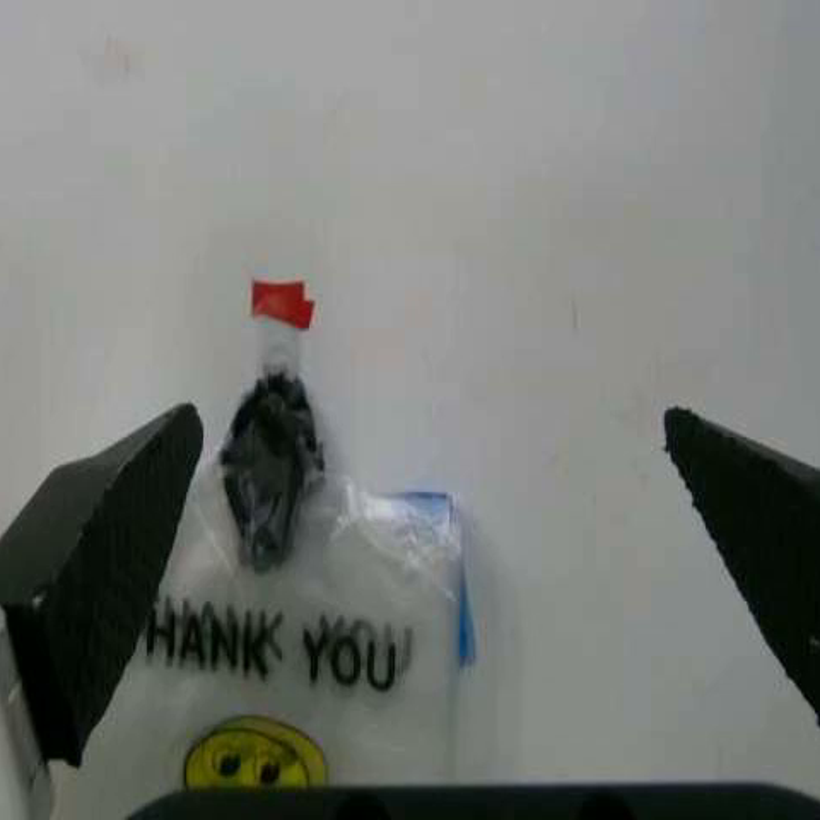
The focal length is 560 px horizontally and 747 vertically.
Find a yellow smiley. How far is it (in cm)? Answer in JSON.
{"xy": [246, 752], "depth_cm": 46.2}
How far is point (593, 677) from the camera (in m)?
0.458
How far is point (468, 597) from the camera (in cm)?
47.3
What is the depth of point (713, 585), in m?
0.448
